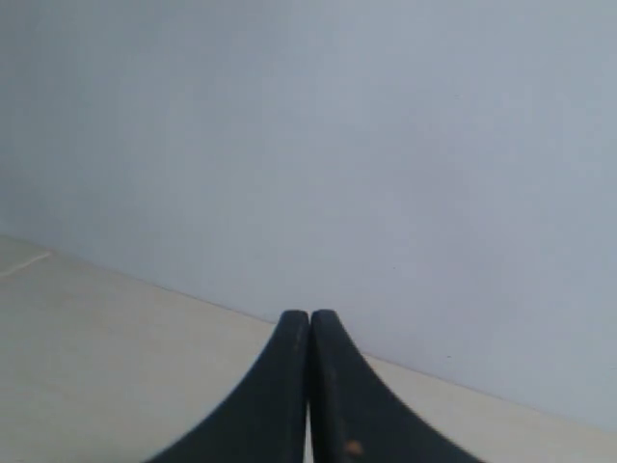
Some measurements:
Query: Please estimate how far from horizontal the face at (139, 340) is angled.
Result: 0 deg
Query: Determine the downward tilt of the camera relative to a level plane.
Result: 26 deg
